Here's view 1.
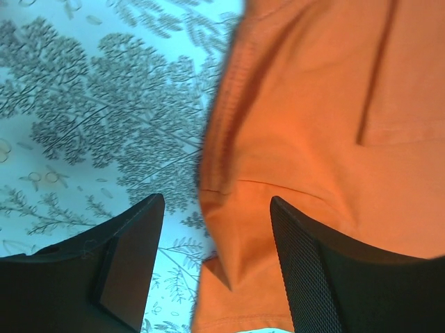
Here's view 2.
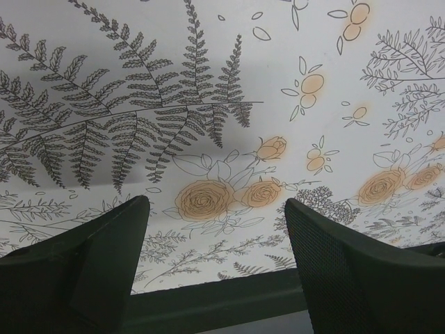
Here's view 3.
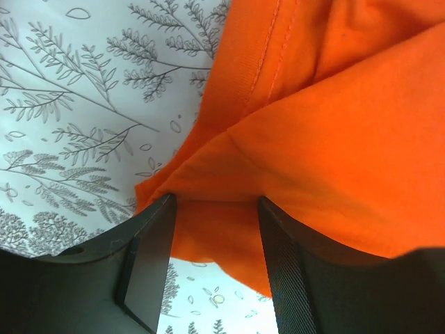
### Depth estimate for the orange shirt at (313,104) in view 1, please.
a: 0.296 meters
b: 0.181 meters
b

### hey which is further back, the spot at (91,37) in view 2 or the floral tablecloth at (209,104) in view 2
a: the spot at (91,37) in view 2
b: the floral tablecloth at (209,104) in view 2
b

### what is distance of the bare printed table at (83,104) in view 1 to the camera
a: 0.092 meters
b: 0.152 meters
b

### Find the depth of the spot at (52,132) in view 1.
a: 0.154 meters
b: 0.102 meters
a

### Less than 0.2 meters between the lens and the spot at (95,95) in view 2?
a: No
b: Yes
b

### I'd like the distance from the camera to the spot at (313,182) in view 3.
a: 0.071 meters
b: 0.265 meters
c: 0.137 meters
c

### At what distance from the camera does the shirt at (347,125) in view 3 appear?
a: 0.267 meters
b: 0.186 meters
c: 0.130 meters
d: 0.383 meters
c

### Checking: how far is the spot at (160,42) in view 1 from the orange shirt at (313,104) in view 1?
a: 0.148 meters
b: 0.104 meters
b

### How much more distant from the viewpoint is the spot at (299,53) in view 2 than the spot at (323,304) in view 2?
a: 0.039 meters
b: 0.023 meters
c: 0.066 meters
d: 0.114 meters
a

